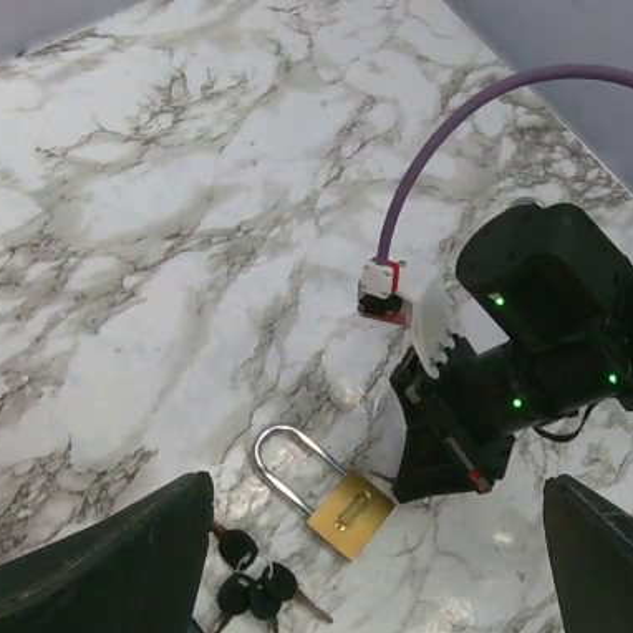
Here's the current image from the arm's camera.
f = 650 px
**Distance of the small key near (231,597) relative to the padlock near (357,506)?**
About 0.110 m

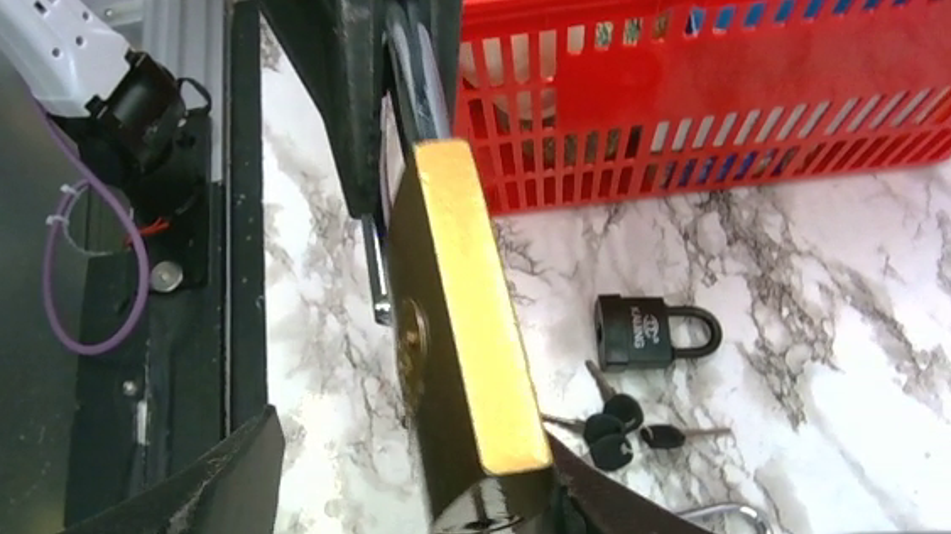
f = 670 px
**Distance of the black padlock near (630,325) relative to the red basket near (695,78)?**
About 0.167 m

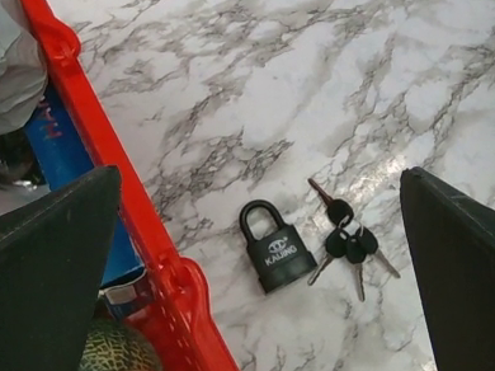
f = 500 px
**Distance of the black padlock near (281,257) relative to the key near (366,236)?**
About 0.093 m

